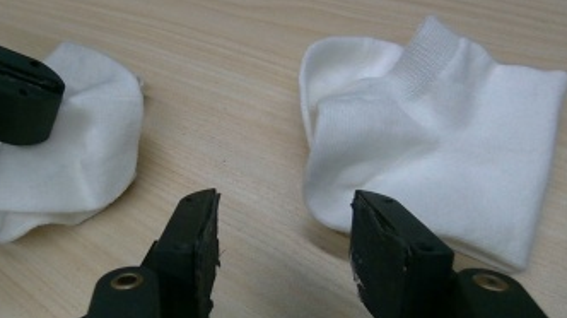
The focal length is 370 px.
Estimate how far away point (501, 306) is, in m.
0.06
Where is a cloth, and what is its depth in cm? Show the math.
Position in the image: (429, 118)
Opposite edges: (301, 103), (550, 163)
Apparent span = √((550 − 301)² + (163 − 103)²) = 256 px
True span ≈ 8.7 cm
Depth = focal length × true span / apparent span = 370 × 8.7 / 256 = 12.6 cm
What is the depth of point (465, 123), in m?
0.14
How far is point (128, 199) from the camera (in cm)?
15.4
